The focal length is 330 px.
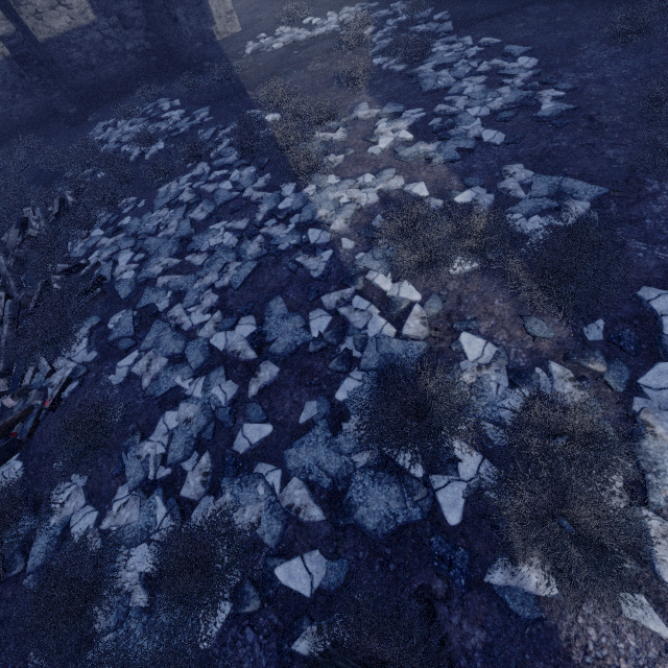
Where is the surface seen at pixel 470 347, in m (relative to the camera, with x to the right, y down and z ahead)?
(1.56, 0.15, 3.82)

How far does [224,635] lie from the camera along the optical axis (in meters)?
2.96

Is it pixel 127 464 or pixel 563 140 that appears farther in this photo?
pixel 563 140

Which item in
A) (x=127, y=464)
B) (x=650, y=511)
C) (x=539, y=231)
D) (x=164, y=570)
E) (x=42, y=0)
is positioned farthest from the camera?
(x=42, y=0)

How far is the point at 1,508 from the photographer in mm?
4066

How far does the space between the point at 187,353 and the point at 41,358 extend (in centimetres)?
253

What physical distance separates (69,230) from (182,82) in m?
7.71

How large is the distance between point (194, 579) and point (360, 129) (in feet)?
26.8

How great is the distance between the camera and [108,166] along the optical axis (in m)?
9.28

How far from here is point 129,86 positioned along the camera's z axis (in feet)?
43.3

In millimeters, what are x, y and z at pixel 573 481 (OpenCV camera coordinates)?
(1916, 1181, 2672)

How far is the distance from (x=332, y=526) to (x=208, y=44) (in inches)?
766

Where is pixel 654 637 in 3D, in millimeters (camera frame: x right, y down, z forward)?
(2263, 2138, 2355)

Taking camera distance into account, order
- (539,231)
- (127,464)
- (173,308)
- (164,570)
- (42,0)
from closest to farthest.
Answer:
1. (164,570)
2. (127,464)
3. (539,231)
4. (173,308)
5. (42,0)

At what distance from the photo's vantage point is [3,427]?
4707 mm

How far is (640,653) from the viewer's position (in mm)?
2330

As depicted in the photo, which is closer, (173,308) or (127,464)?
(127,464)

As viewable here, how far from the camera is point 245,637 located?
9.58 feet

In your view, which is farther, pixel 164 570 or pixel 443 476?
pixel 164 570

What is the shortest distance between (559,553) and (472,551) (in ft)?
2.23

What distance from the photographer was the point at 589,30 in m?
7.26

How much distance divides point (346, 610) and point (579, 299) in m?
3.75

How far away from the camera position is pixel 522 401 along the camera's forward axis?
11.0ft
